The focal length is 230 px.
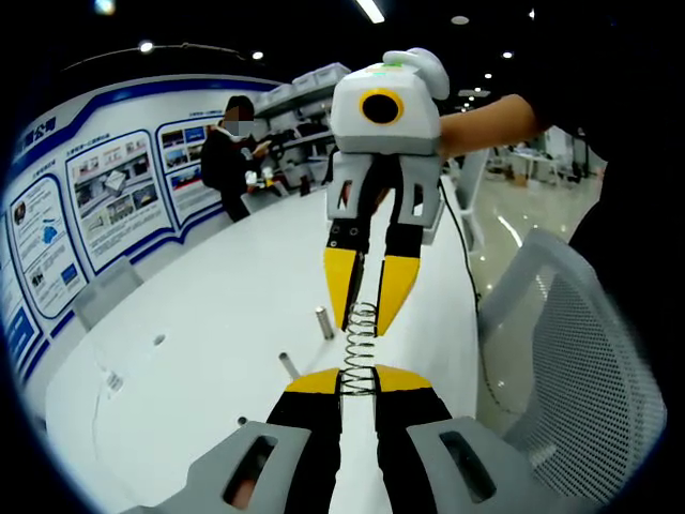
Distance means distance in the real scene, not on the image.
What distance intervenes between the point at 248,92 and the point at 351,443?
3.544 m

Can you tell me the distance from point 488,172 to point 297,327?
551.6 centimetres

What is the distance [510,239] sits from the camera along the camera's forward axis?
6.426 ft

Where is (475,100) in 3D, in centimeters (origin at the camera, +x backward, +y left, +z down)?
(-385.2, -307.6, -396.5)

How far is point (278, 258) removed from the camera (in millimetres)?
633

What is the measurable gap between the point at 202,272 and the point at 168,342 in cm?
34.2

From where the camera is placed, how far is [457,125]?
0.208 meters

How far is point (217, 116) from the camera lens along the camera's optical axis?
1.936 m

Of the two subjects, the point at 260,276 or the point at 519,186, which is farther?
the point at 519,186

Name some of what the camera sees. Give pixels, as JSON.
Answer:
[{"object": "coils", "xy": [361, 346]}]

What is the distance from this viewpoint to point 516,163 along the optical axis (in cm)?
355.4

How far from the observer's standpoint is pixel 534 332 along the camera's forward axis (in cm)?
21.5

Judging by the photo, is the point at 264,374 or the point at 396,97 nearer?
the point at 396,97

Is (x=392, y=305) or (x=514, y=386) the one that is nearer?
(x=392, y=305)

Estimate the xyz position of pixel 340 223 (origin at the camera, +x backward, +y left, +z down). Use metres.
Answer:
(-0.145, 0.006, -0.025)

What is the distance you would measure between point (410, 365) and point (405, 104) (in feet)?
0.910

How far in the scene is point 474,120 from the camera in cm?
20.7

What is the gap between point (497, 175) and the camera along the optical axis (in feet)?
13.388
